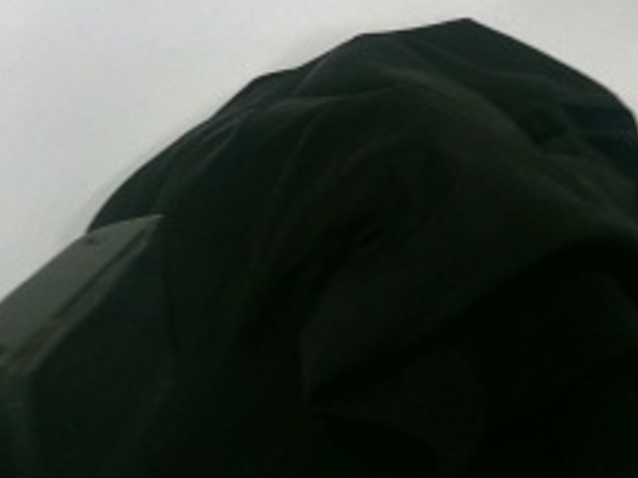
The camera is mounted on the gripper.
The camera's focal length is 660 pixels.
(1) What distance is point 204,95 from the camera at?
A. 42.3 centimeters
B. 23.6 centimeters
Solution: B
(2) Camera-to-point 128,40 range?
A. 24.4 centimeters
B. 52.8 centimeters
Solution: A
(3) In this picture, how far from the camera is point 37,143?
A. 23.1 centimeters
B. 39.9 centimeters
Solution: A
(4) Are the camera and point 92,52 separated by more than 10 centimeters?
A. Yes
B. No
Solution: A
(5) From point 92,52, how far is point 55,198?
A. 3.1 centimeters
B. 10.5 centimeters
C. 5.7 centimeters
Solution: C
